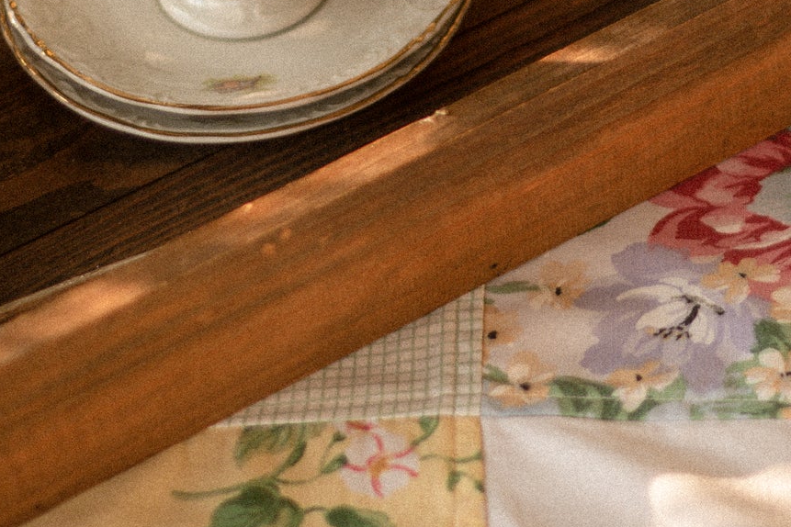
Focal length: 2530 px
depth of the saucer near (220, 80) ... 75 cm
